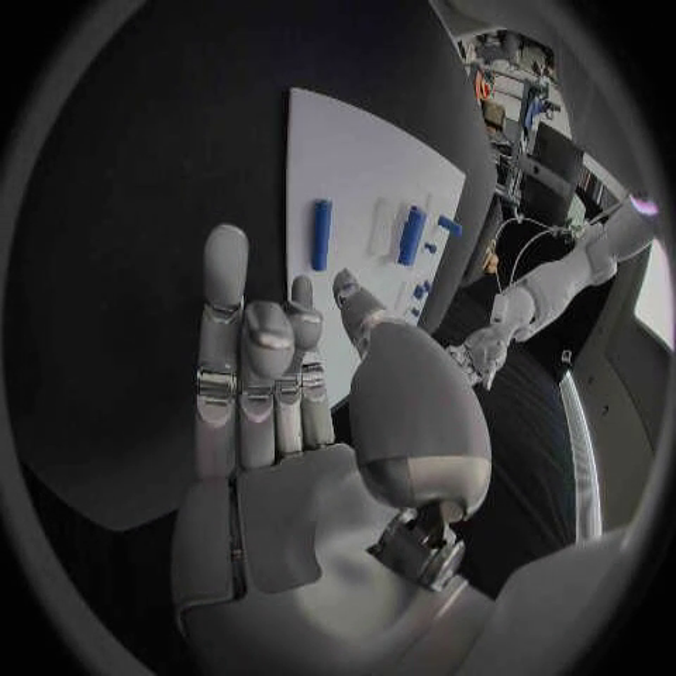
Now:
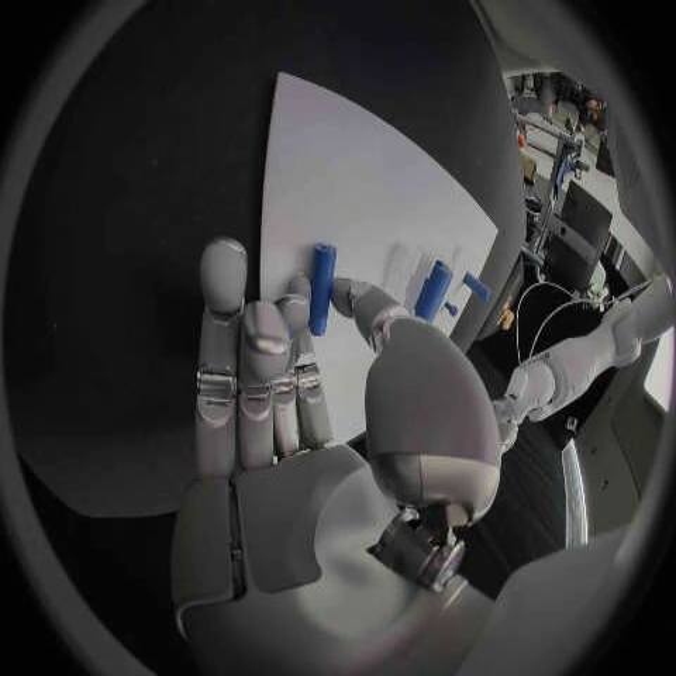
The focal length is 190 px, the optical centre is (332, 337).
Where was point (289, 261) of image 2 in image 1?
[307, 220]
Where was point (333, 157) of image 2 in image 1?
[332, 142]
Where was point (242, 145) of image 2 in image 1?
[272, 140]
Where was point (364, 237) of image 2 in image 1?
[356, 196]
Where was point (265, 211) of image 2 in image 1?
[290, 186]
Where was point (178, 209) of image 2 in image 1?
[227, 189]
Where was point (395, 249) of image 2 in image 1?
[379, 203]
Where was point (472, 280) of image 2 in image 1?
[447, 222]
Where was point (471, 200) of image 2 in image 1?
[437, 155]
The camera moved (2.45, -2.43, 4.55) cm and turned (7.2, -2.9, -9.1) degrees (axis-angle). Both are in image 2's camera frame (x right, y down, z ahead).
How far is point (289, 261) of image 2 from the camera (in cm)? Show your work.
Match in image 1: (307, 220)
Lens distortion: too large to triangulate
Depth by eye ≈ 11.3 cm
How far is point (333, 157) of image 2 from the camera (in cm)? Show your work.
Match in image 1: (332, 142)
Lens distortion: small
With the camera's turn undone = (332, 142) rotated by (-7.2, 2.9, 9.1) degrees = (367, 188)
Disparity in x = 367 - 333 = 34 px
Pixels from centre = 367 - 332 = 35 px
Depth = (focal length · move right - pixels from centre · move ahead) / disparity = (190 · 2.45 - 35 · 4.55) / 34 = (465.5 - 159.25) / 34 = 306.25 / 34 = 9.0 cm
